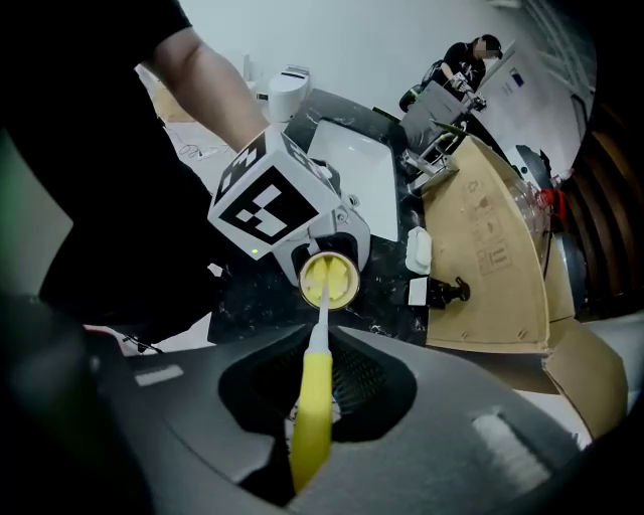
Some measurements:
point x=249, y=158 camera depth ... 8.6 centimeters.
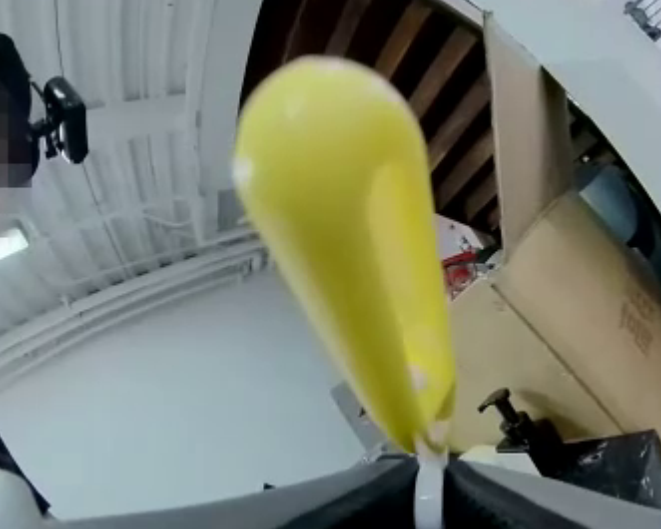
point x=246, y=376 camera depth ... 250.1 centimeters.
